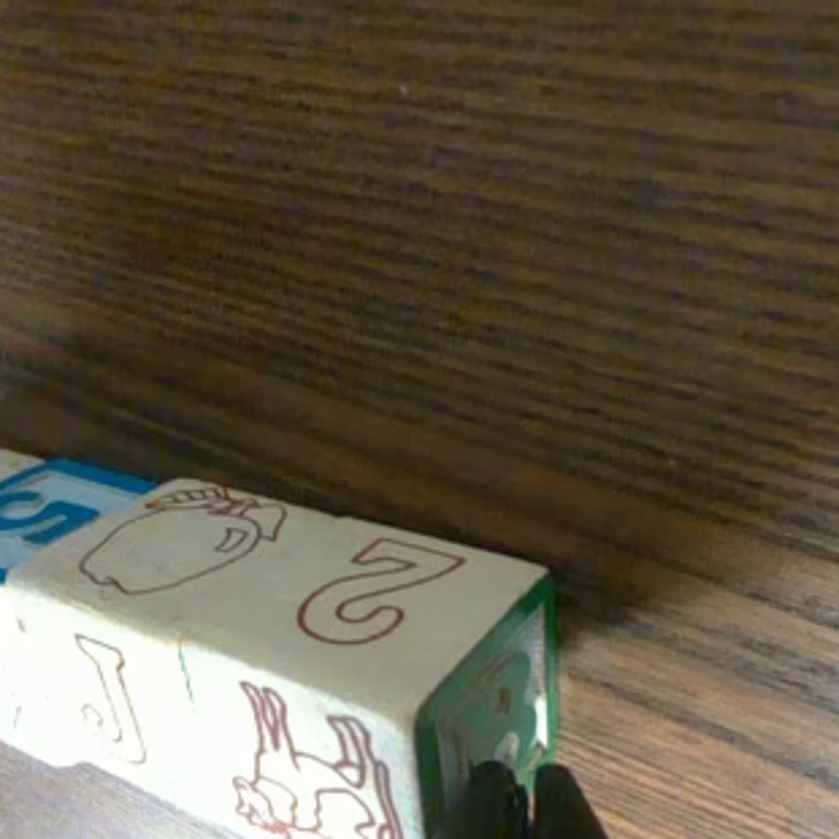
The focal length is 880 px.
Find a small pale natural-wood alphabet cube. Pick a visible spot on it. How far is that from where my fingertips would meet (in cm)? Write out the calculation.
Where the fingertips would meet: pixel (515, 807), depth ≈ 9.5 cm
Small pale natural-wood alphabet cube: pixel (299, 653), depth ≈ 9.1 cm
Ahead = object depth − fingertip depth = 9.1 − 9.5 = -0.4 cm
Right of the fingertips ≈ -2.2 cm
Down from the fingertips ≈ -1.7 cm
Distance = √(ahead² + right² + down²) = √((-0.4)² + (-2.2)² + (-1.7)²) = 2.8 cm
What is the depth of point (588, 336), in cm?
8.9
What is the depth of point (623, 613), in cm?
10.2
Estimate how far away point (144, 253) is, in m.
0.115
